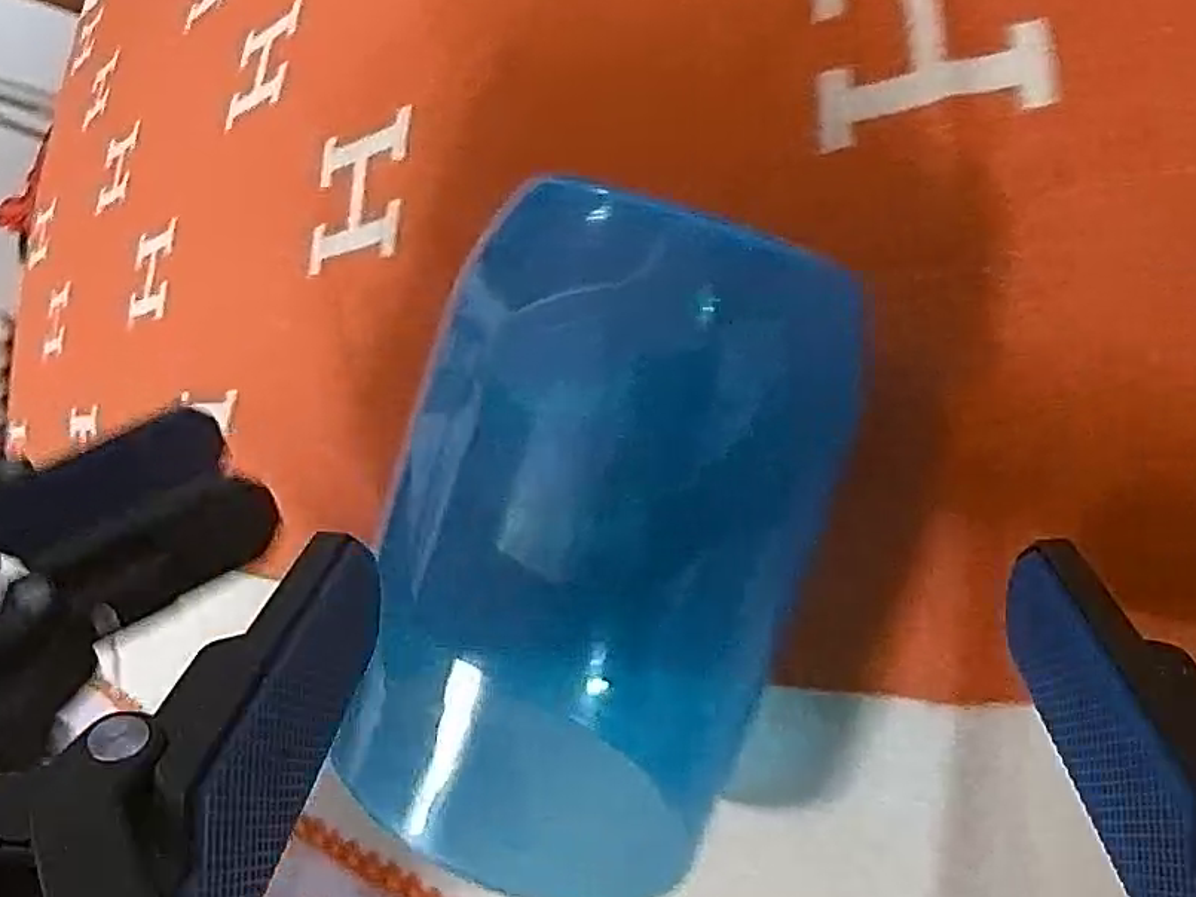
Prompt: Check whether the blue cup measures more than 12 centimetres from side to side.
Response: No

